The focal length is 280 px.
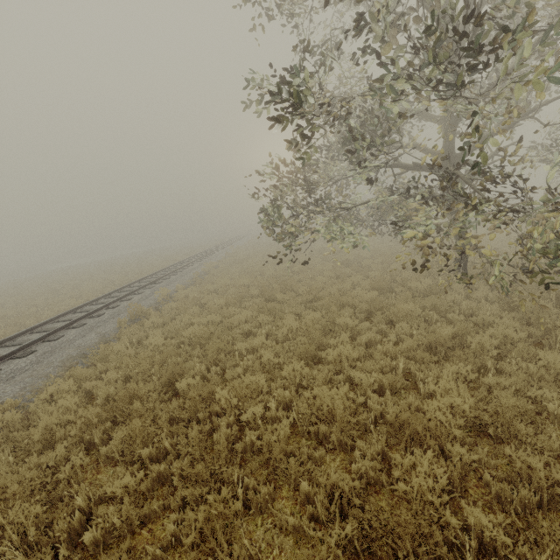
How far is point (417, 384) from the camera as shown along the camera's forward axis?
17.4 ft

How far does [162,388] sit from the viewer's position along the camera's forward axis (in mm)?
6629

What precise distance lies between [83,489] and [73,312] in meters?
10.8

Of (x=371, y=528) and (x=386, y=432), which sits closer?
(x=371, y=528)

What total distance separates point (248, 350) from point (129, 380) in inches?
122

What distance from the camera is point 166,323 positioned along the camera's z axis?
1059cm

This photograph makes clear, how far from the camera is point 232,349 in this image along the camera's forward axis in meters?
7.78

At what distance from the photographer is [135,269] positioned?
26562 mm

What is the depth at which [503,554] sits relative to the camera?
2.60 metres

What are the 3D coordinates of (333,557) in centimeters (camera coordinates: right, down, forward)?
(54, 280, 282)

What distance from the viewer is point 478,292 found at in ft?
28.4

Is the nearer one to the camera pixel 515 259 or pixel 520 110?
pixel 520 110

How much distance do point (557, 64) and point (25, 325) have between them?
18.3 metres

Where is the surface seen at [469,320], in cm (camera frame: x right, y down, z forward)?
(520, 112, 769)

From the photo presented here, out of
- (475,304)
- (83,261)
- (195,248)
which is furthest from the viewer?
(83,261)

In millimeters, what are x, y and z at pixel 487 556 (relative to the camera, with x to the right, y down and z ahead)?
(2144, 2848, 2889)

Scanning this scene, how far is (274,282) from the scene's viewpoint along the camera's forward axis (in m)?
13.8

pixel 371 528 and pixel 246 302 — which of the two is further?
pixel 246 302

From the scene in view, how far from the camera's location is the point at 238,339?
8797 mm

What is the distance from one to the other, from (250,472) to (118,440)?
2.23 meters

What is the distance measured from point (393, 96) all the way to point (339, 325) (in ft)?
19.4

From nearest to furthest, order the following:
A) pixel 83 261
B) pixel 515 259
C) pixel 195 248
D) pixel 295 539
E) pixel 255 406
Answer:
pixel 295 539, pixel 255 406, pixel 515 259, pixel 195 248, pixel 83 261
